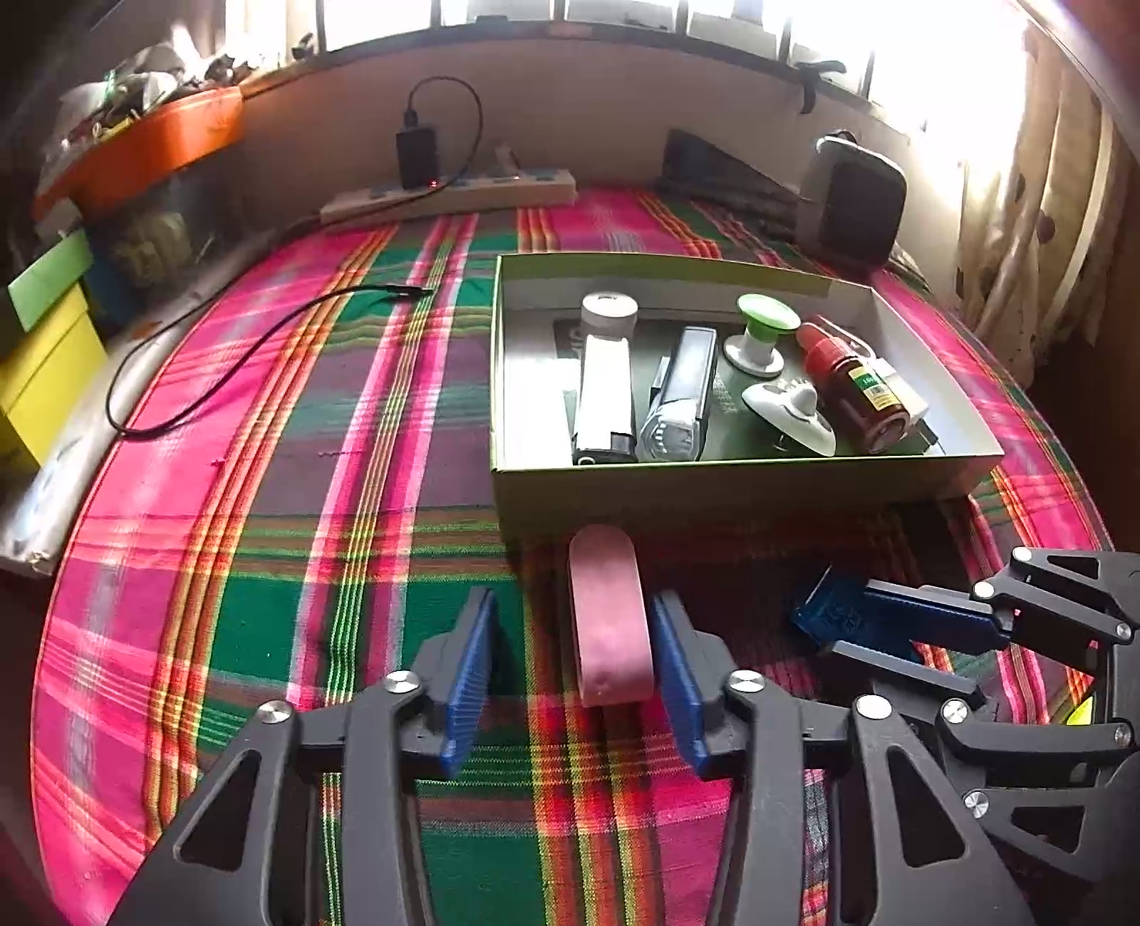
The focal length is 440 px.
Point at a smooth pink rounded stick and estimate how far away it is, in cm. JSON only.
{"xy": [611, 631], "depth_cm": 10.1}
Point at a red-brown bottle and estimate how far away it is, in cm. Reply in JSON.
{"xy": [861, 403], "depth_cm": 15.9}
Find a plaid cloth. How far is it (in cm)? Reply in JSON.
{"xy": [283, 548], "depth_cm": 13.4}
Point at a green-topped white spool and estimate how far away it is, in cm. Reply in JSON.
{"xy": [754, 352], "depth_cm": 20.0}
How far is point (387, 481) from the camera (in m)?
0.154
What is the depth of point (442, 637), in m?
0.094
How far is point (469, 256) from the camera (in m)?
0.276
